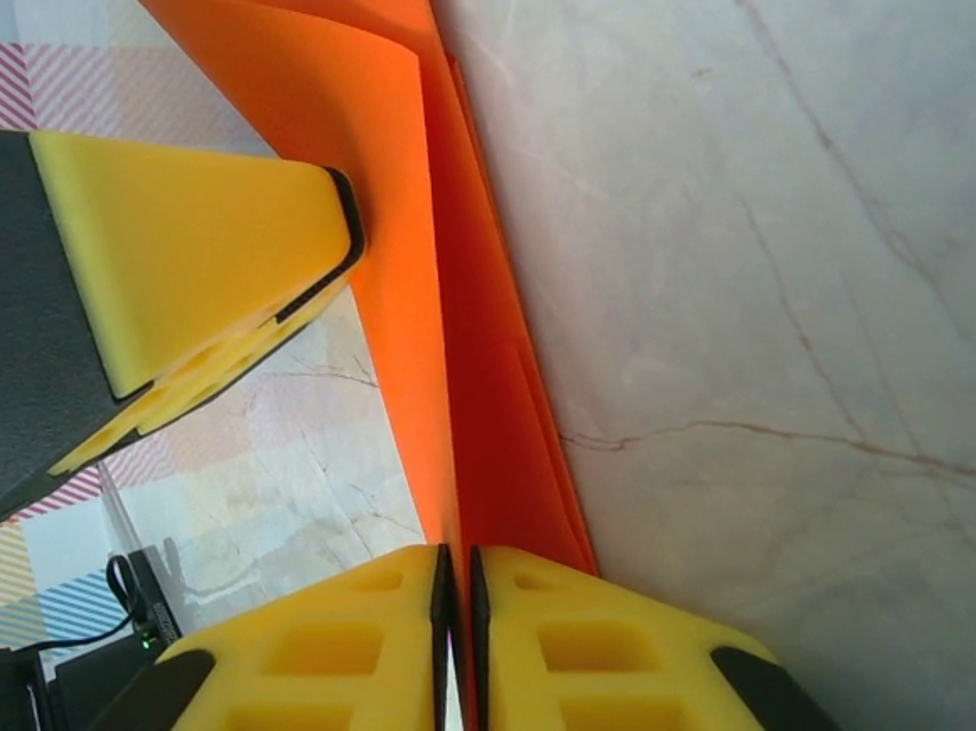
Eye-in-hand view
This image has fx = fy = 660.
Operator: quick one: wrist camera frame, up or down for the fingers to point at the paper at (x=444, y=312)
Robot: up
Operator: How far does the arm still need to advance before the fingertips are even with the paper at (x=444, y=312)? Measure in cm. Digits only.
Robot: 1.9
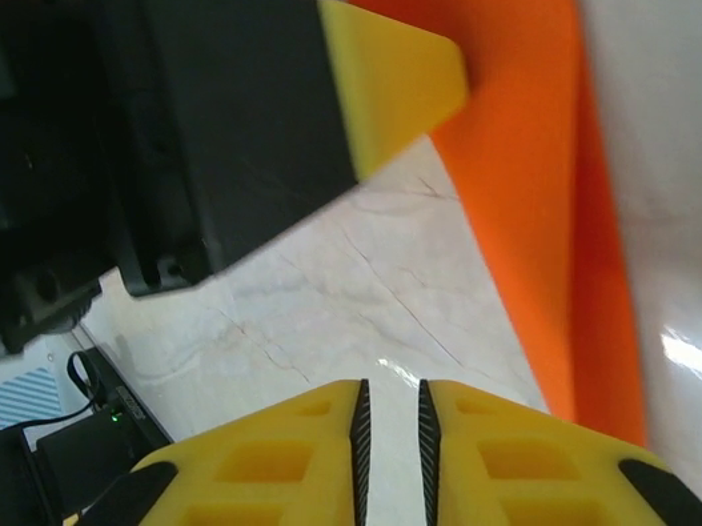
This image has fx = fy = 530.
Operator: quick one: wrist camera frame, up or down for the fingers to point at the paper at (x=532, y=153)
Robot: up
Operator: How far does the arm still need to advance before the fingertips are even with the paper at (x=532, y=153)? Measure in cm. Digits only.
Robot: 4.7
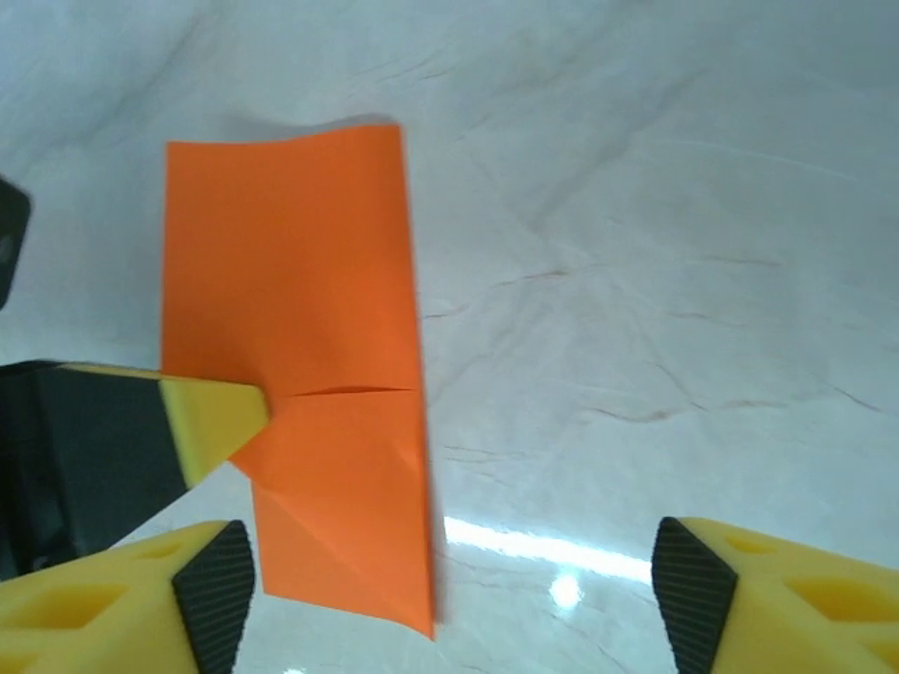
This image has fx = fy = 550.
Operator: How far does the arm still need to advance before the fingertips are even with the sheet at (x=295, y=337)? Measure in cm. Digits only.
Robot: 13.1
